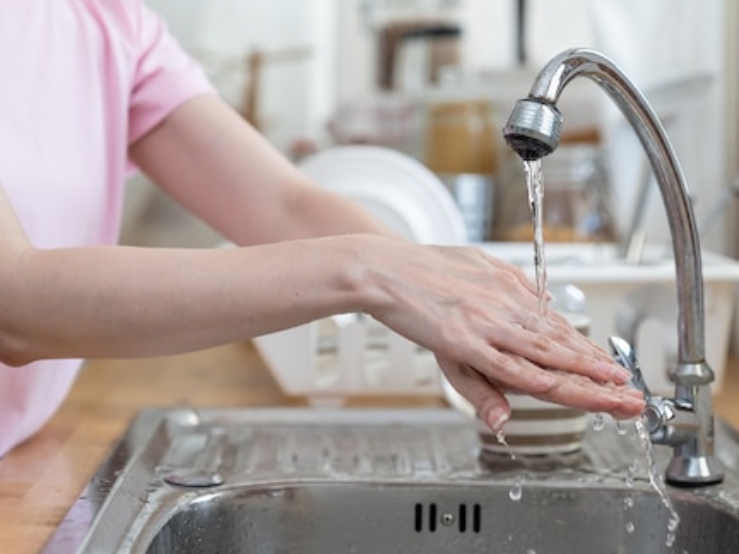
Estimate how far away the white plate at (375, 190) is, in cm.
189.2
